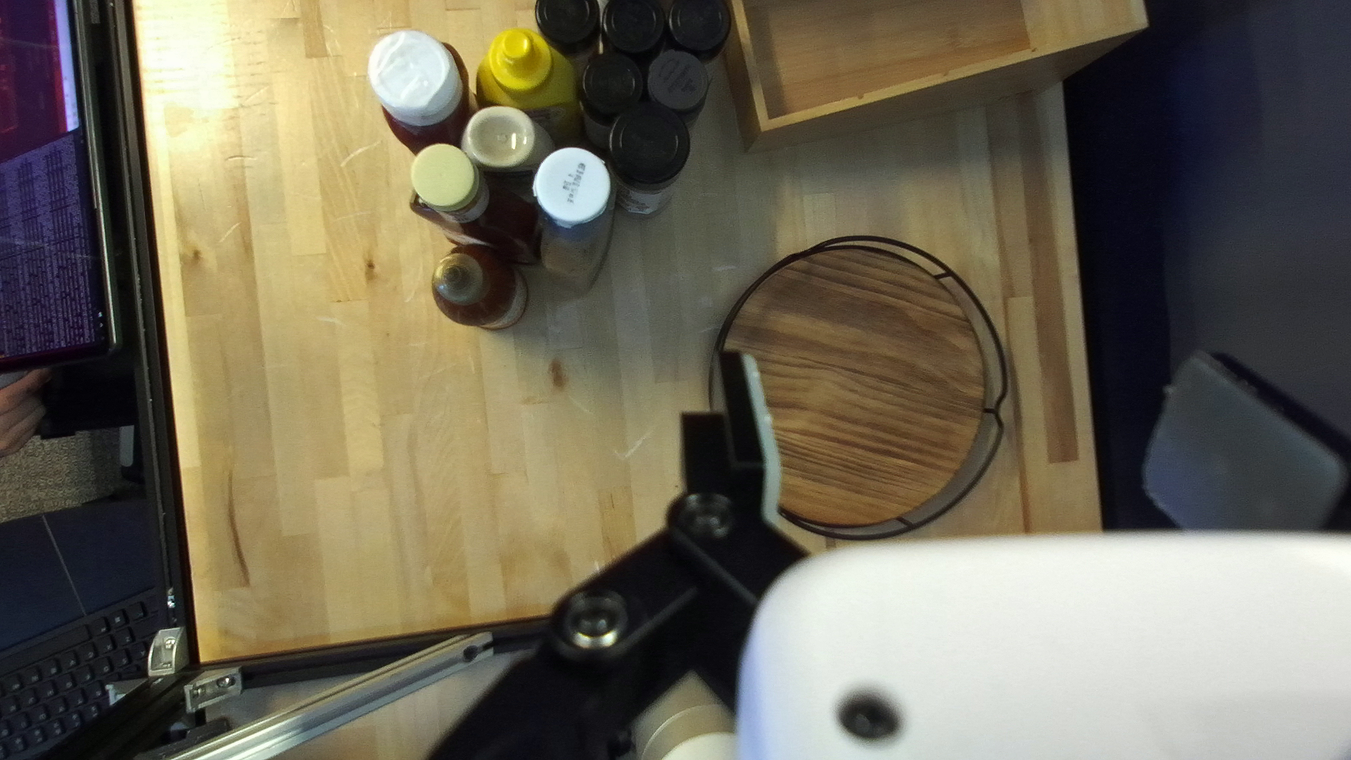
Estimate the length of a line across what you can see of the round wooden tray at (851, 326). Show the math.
True size ≈ 24.8 cm
Edge pixels: (816, 247), (922, 521)
Size in pixels = √((922 − 816)² + (521 − 247)²) = 294 px
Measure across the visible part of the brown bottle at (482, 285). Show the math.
True size ≈ 5.0 cm
Edge pixels: (455, 321), (501, 262)
Size in pixels = √((501 − 455)² + (321 − 262)²) = 75 px
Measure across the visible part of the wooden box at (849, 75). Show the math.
True size ≈ 27.7 cm
Edge pixels: (729, 75), (1067, 75)
Size in pixels = 1067 − 729 = 338 px
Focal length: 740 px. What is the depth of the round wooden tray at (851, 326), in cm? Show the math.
Distance = focal length × true size / size in pixels = 740 × 24.8 / 294 = 62.4 cm
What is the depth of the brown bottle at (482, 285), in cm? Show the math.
Distance = focal length × true size / size in pixels = 740 × 5.0 / 75 = 49.3 cm
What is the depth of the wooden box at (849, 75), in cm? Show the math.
Distance = focal length × true size / size in pixels = 740 × 27.7 / 338 = 60.6 cm
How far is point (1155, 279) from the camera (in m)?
0.769
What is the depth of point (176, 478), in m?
0.591
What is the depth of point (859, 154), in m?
0.634
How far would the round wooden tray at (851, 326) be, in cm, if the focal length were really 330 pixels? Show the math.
Distance = focal length × true size / size in pixels = 330 × 24.8 / 294 = 27.8 cm
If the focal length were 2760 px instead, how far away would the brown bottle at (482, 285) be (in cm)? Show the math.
Distance = focal length × true size / size in pixels = 2760 × 5.0 / 75 = 184.0 cm
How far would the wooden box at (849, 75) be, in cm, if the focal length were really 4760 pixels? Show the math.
Distance = focal length × true size / size in pixels = 4760 × 27.7 / 338 = 390.1 cm
